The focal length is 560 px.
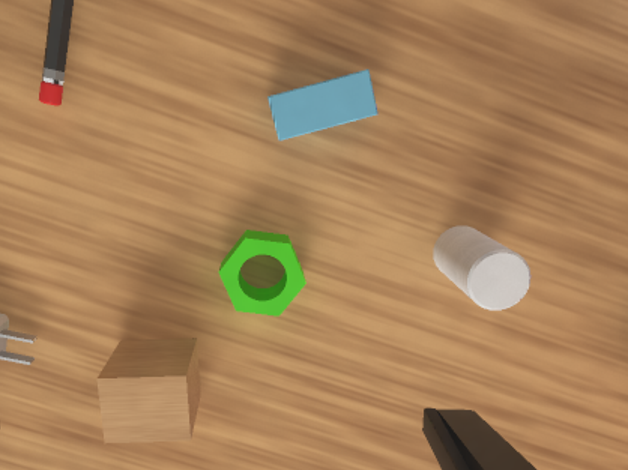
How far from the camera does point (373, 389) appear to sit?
1.058 feet

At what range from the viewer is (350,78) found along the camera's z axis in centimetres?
25.9

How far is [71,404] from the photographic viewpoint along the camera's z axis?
0.309 metres

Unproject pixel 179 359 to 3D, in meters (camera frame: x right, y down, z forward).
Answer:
(-0.068, 0.063, 0.280)

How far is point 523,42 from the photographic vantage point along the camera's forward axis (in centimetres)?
28.8

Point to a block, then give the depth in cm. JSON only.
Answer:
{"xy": [323, 105], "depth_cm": 26.0}

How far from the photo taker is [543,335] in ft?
1.063

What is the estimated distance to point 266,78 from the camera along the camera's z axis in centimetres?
28.0

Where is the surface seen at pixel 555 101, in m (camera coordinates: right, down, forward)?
(0.120, -0.066, 0.296)

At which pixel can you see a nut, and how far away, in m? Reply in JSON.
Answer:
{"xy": [262, 296], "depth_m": 0.291}

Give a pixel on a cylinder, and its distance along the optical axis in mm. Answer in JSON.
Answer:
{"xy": [483, 268], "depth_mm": 254}

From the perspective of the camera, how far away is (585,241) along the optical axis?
0.314 meters

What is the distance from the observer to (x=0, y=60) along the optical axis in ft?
0.875

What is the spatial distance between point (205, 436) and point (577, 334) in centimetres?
21.8

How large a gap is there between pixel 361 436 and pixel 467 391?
0.066 m
